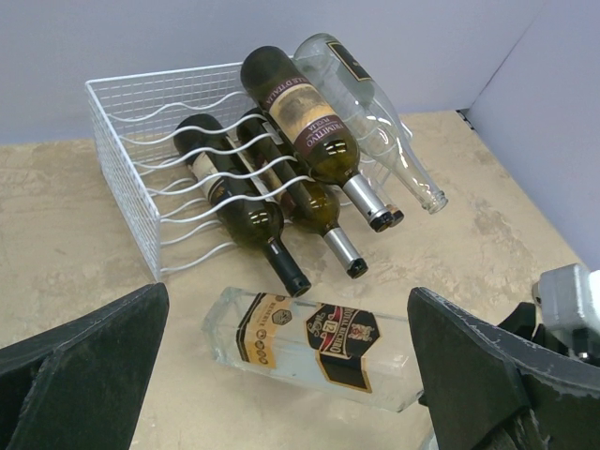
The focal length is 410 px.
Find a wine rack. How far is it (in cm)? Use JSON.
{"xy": [140, 103], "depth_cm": 50.5}
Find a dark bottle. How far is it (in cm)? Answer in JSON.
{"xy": [308, 201], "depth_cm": 55.3}
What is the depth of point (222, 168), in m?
0.527
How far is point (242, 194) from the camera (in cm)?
51.1
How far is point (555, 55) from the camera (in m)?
0.778
